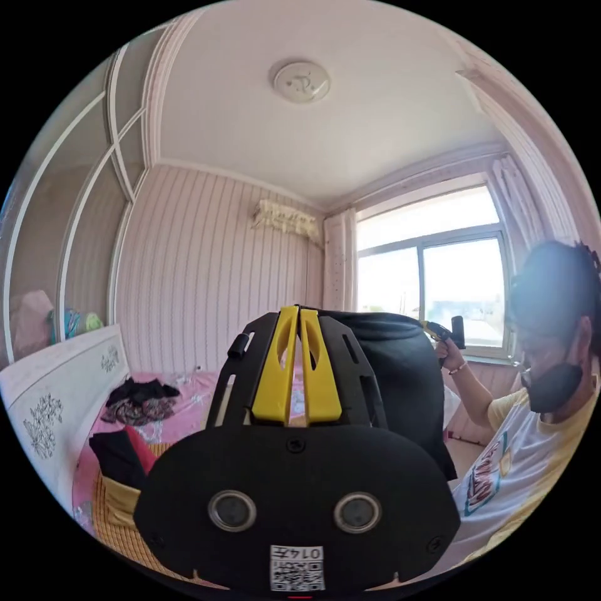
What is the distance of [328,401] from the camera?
0.209 ft

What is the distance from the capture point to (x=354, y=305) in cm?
229.9

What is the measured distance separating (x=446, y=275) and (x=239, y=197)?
8.888 feet

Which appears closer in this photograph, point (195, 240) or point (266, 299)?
point (195, 240)

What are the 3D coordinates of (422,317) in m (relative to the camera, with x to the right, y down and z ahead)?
(1.349, 0.128, 1.717)

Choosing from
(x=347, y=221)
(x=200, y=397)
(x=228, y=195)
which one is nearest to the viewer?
(x=200, y=397)

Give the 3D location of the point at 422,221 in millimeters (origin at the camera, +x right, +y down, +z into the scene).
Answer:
(1464, -1042, 1710)

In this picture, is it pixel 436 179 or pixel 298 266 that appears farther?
pixel 298 266

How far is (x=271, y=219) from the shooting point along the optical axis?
2.07 m

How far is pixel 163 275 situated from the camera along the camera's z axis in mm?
1546

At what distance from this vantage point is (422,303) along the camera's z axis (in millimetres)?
1724

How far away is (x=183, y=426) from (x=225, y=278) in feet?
5.21

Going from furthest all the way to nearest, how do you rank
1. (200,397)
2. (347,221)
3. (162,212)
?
(347,221) > (162,212) > (200,397)

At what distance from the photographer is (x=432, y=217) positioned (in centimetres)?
158.6

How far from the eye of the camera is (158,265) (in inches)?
59.40

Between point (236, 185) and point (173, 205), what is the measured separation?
0.90 meters

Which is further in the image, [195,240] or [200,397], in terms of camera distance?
[195,240]

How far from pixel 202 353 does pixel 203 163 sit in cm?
241.8

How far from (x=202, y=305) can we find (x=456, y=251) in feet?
9.44

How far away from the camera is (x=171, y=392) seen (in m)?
1.12

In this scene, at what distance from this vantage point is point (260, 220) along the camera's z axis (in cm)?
200.5

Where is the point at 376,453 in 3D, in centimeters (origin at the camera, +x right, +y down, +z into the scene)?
(2.4, 4.7, 4.2)

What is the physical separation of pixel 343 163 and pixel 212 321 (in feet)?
8.14
